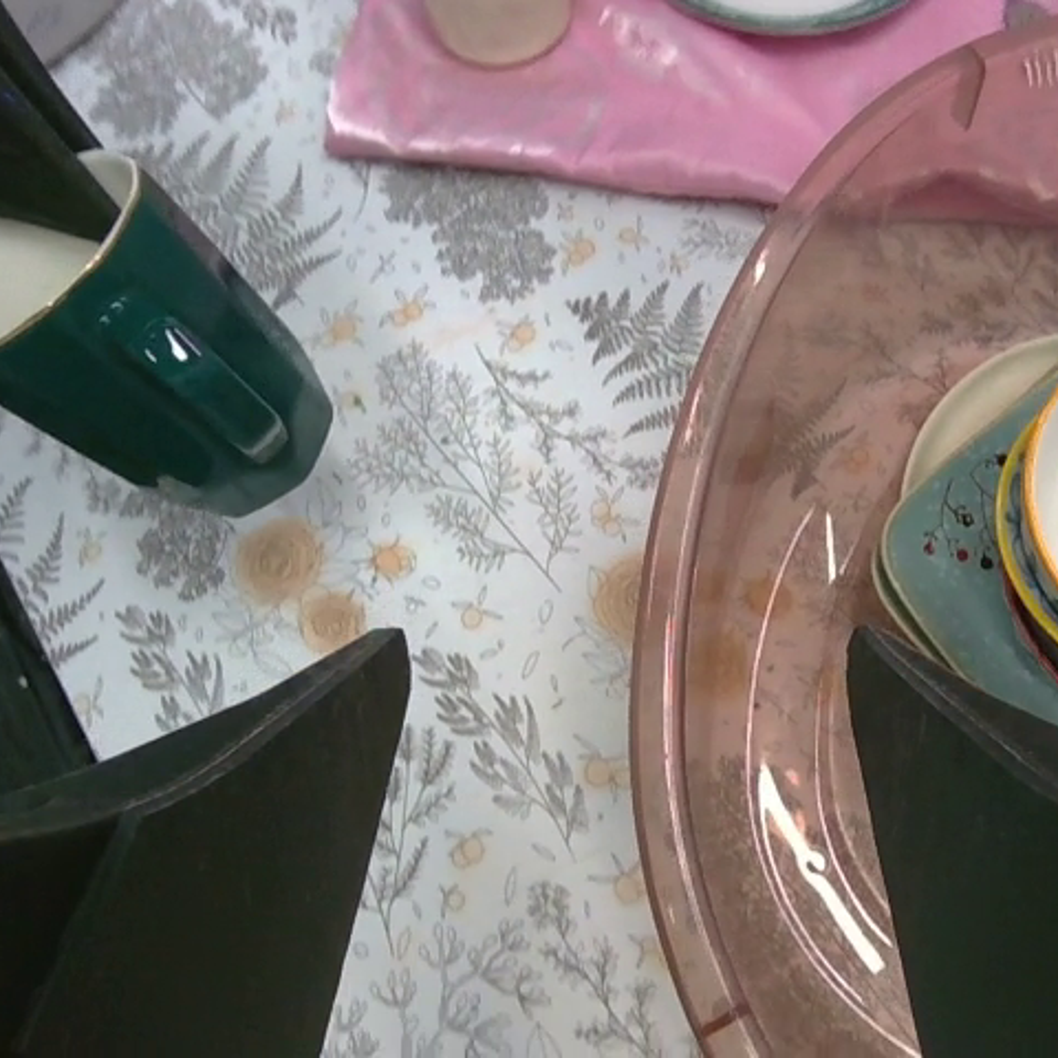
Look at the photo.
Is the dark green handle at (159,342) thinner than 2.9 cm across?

Yes.

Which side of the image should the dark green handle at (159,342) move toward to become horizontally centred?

right

